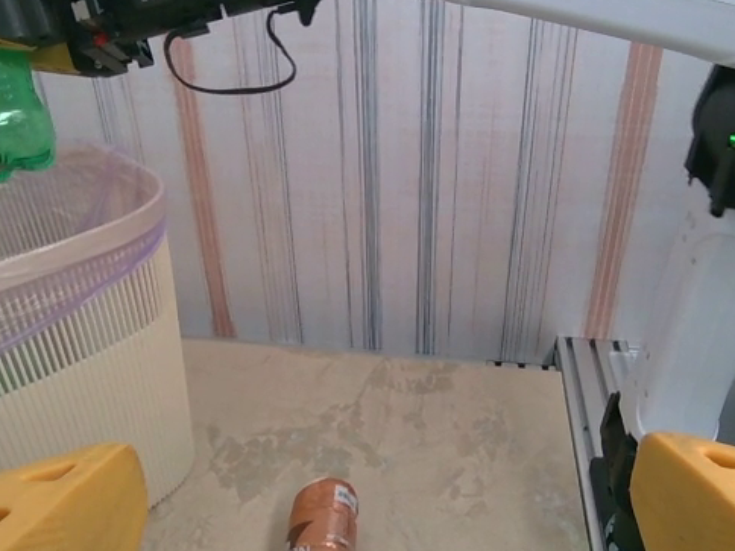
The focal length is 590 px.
**Depth to the spot at [580, 192], please. In cm, please.**
approx. 69.0 centimeters

**What is the depth separation between the spot at [249, 5] and the spot at [141, 448], the farther of the two in cm?**
approx. 21.0 centimeters

**How far from the camera would you say the spot at [208, 460] is in cm?**
approx. 62.6 centimeters

**Please compute the straight-line distance between the spot at [141, 448] and the spot at [359, 494]. In cm, please.**
approx. 20.7 centimeters

**Find the depth of the spot at [453, 198]. In cm, please.**
approx. 72.2 centimeters

**depth from camera for the spot at [296, 440]
In cm, please.**
approx. 64.7 centimeters

